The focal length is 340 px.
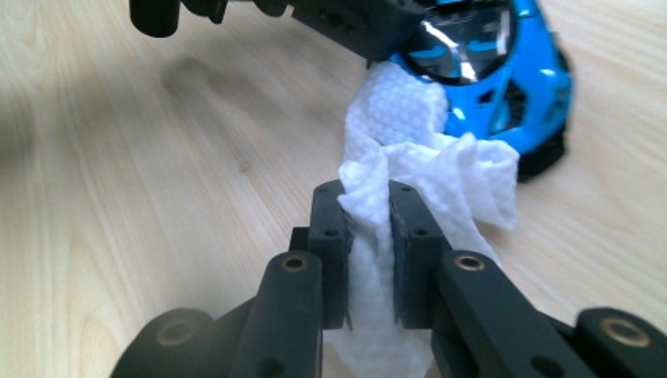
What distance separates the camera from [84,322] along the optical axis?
5.04 inches

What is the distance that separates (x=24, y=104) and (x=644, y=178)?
32.6 centimetres

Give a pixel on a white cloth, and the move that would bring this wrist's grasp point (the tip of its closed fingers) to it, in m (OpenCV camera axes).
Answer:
[417,178], offset (0.014, -0.009, -0.020)

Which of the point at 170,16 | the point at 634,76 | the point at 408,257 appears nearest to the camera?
the point at 408,257

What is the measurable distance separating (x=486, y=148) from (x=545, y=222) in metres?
0.039

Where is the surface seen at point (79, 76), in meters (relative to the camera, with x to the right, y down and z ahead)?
(-0.167, -0.074, 0.224)

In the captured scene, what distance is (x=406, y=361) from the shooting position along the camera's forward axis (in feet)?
0.257

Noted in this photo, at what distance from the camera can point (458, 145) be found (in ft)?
0.287

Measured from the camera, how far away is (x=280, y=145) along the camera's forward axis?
15.1 cm

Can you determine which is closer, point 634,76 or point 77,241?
point 634,76

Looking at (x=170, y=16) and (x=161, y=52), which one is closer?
(x=170, y=16)

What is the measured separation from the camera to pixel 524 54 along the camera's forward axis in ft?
0.373

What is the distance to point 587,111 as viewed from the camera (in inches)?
4.94

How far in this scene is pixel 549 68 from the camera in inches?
4.19

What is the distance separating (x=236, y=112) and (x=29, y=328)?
0.399 feet

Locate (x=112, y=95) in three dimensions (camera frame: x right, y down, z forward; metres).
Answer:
(-0.132, -0.056, 0.203)

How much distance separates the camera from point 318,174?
13.8 cm

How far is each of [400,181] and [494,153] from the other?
26 millimetres
